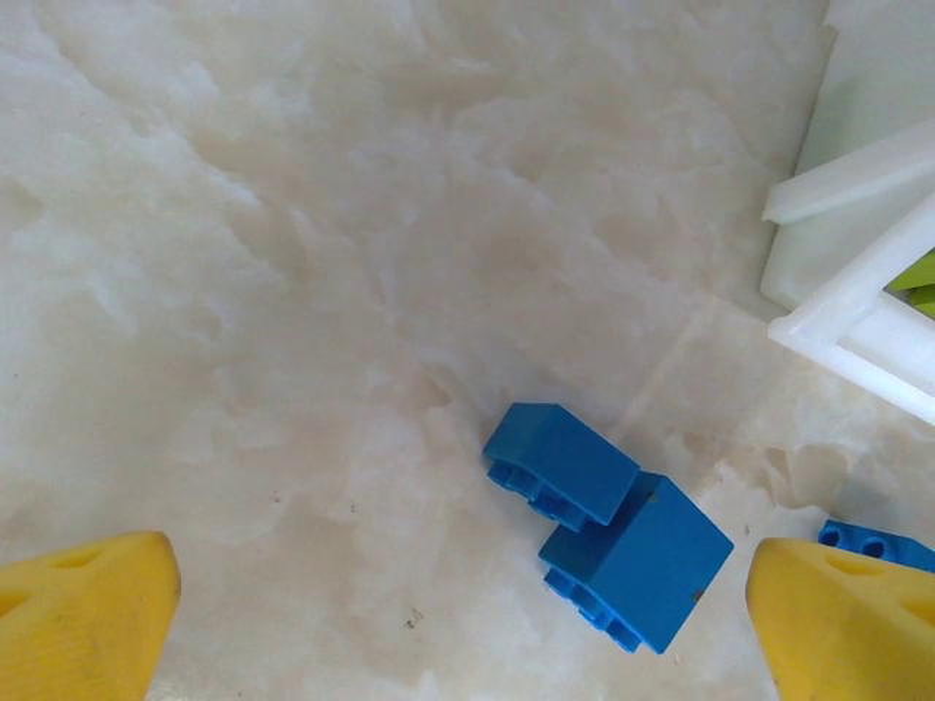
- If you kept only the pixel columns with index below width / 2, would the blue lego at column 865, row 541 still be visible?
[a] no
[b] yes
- [a] no
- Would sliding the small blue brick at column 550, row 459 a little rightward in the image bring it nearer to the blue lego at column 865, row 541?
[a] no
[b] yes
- [b] yes
